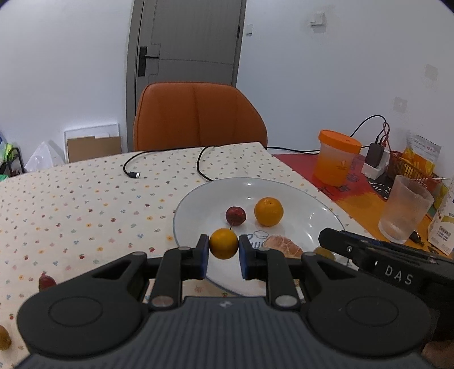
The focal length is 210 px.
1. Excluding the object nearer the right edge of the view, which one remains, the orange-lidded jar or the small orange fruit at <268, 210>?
the small orange fruit
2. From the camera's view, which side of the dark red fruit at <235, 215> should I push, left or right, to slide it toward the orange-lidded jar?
left
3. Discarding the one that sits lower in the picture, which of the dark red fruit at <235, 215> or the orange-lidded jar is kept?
the orange-lidded jar
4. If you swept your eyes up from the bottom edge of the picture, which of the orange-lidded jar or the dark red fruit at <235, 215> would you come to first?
the dark red fruit
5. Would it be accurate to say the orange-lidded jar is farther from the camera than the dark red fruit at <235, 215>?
yes
